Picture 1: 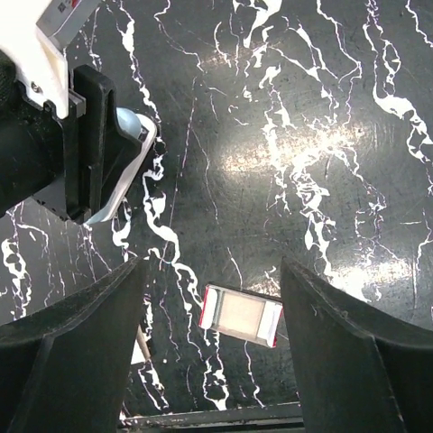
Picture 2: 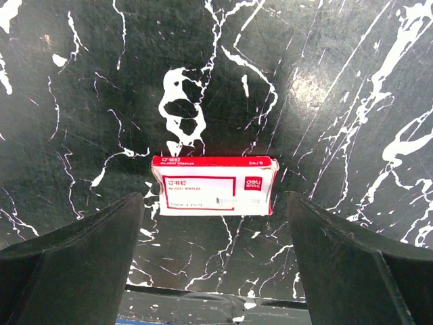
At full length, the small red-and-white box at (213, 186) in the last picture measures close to 2.6 inches.
